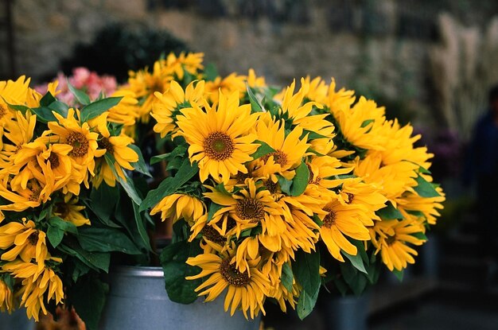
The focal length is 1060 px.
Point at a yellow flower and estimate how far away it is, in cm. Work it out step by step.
Location: (219, 137)
Opposite edges: (219, 93), (222, 181)
Size in pixels = √((222 − 219)² + (181 − 93)²) = 88 px
True size ≈ 12.8 cm
Distance from the camera = focal length × true size ÷ size in pixels = 1060 × 12.8 ÷ 88 = 154.2 cm
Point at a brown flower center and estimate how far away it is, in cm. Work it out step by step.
Location: (219, 146)
Opposite edges: (204, 141), (233, 150)
Size in pixels = √((233 − 204)² + (150 − 141)²) = 30 px
True size ≈ 4.5 cm
Distance from the camera = focal length × true size ÷ size in pixels = 1060 × 4.5 ÷ 30 = 159.0 cm
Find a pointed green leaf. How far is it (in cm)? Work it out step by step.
Location: (170, 184)
Opposite edges: (140, 209), (196, 163)
Size in pixels = √((196 − 140)² + (209 − 163)²) = 72 px
True size ≈ 10.7 cm
Distance from the camera = focal length × true size ÷ size in pixels = 1060 × 10.7 ÷ 72 = 157.5 cm
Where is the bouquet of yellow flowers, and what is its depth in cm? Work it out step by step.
Location: (279, 188)
Opposite edges: (122, 90), (425, 235)
Size in pixels = √((425 − 122)² + (235 − 90)²) = 336 px
True size ≈ 50.2 cm
Distance from the camera = focal length × true size ÷ size in pixels = 1060 × 50.2 ÷ 336 = 158.4 cm
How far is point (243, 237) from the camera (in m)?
1.550
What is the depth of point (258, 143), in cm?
153.7
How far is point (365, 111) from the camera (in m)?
1.748
